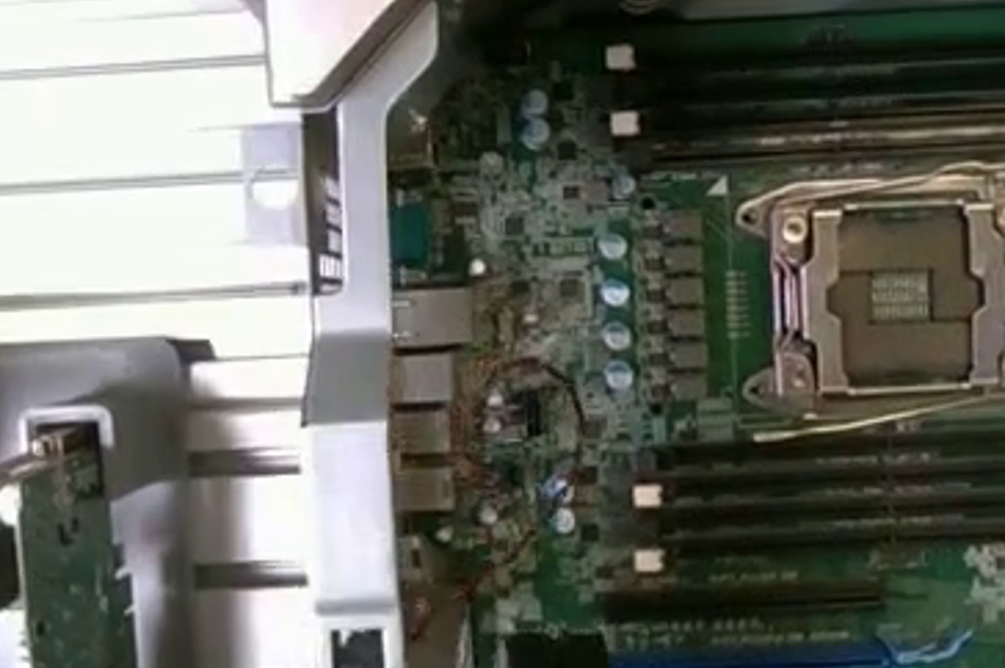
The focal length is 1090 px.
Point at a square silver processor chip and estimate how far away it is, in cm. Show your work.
Pixel: (901, 299)
Opposite edges: (890, 177), (908, 392)
Size in the image = √((908 − 890)² + (392 − 177)²) = 216 px
Actual size ≈ 6.9 cm
Depth = focal length × actual size / size in the image = 1090 × 6.9 / 216 = 34.8 cm
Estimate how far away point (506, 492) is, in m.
0.353
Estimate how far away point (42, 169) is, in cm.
37.5
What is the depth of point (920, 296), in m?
0.346
